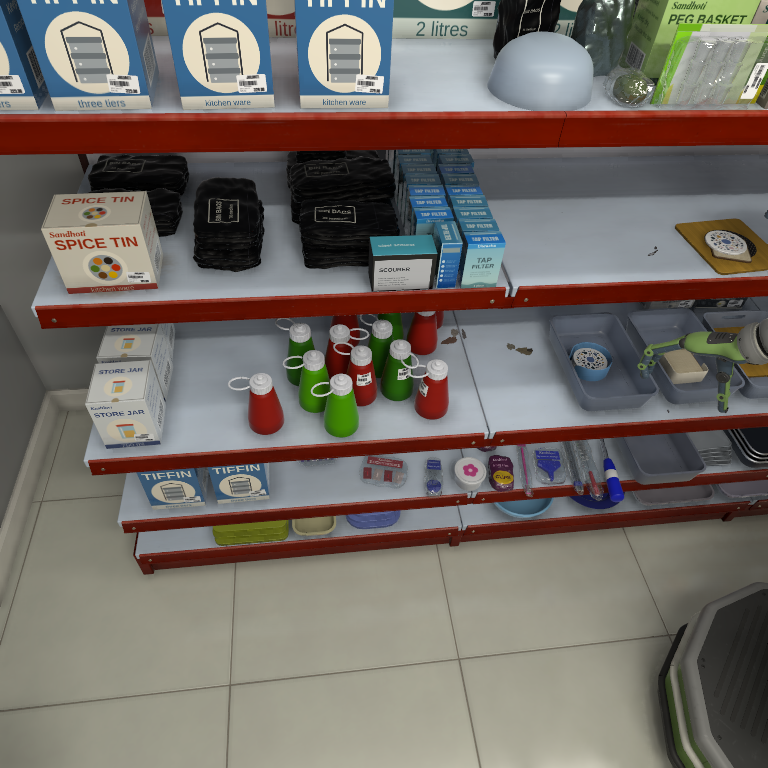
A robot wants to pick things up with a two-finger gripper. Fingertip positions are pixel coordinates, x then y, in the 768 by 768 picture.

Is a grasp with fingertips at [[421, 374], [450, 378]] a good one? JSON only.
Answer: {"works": true}

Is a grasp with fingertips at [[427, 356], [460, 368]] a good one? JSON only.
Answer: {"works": false, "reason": "misses"}

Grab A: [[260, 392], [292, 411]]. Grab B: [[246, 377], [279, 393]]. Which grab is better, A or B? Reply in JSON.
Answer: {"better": "B", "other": "finger_hits_object"}

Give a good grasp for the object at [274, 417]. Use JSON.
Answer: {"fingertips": [[245, 393], [277, 388]]}

